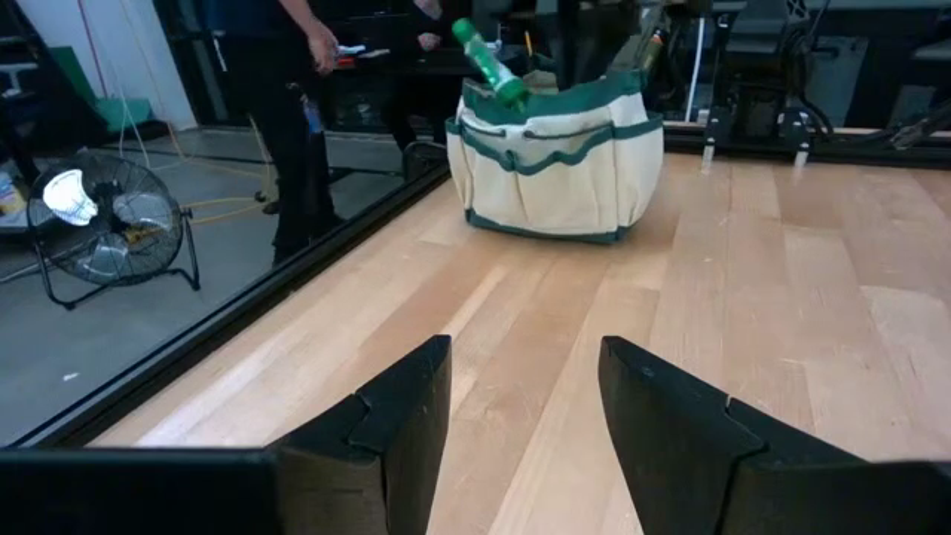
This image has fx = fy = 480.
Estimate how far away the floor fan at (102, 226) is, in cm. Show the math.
Real size ≈ 61.5 cm
Opposite edges: (31, 237), (190, 214)
Size in pixels = √((190 - 31)² + (237 - 214)²) = 161 px
Depth = focal length · real size / size in pixels = 480 · 61.5 / 161 = 183.4 cm
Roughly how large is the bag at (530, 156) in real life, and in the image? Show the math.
Real size ≈ 18.7 cm
Opposite edges: (449, 156), (661, 156)
Size in pixels = 661 - 449 = 212 px
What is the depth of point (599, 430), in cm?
25.9
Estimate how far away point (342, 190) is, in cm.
285.8
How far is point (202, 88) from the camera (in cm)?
364.3
